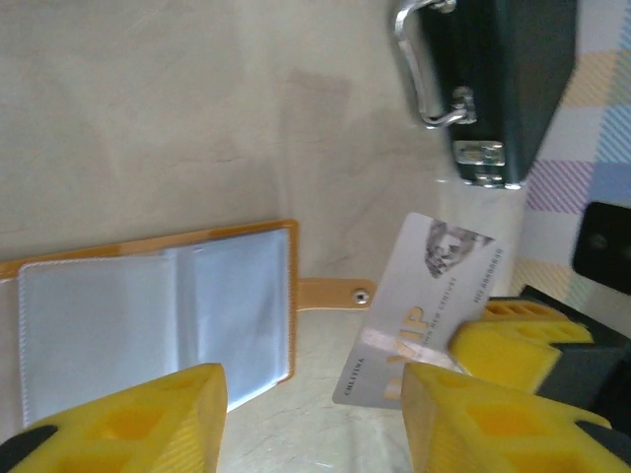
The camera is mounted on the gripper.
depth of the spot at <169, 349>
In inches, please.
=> Estimated at 7.0 in.
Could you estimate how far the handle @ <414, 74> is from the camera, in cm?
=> Close to 28.8 cm.
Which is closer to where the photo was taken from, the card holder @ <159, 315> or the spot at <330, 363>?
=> Looks like the card holder @ <159, 315>.
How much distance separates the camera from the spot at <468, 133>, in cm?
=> Its depth is about 34.3 cm.
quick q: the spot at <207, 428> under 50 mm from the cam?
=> no
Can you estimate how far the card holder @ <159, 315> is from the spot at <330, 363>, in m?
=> About 0.157 m apart.
